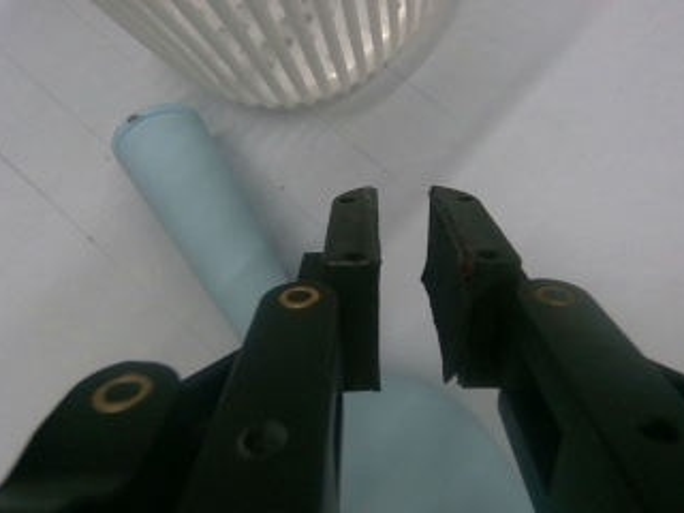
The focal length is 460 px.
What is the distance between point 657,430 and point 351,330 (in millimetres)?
48

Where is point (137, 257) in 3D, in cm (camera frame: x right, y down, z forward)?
(-7.5, 0.0, 17.6)

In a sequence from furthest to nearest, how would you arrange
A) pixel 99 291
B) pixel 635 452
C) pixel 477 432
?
pixel 99 291, pixel 477 432, pixel 635 452

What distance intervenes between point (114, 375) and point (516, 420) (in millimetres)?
62

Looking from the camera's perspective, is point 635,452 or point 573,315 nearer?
point 635,452

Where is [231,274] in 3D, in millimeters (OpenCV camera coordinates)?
(-34, 6, 149)

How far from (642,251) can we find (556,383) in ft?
0.390

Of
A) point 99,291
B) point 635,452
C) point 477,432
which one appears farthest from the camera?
point 99,291

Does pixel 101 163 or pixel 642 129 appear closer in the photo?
pixel 642 129

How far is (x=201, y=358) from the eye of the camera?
0.169 meters

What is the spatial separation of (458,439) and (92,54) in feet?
0.650

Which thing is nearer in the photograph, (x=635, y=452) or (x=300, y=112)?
(x=635, y=452)

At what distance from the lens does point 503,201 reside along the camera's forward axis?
0.159 meters

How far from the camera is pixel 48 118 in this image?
18.6 centimetres

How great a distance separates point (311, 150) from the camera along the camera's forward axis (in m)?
0.170

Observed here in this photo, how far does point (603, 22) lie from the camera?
16.0 centimetres

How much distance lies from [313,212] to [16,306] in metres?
0.117

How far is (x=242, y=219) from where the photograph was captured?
0.153m

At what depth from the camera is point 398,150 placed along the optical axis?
166mm

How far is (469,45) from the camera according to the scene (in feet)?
0.544

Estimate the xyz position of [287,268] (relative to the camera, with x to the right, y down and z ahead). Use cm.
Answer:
(-1.9, 0.4, 16.7)

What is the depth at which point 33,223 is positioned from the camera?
183 mm

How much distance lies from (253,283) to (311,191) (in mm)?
41
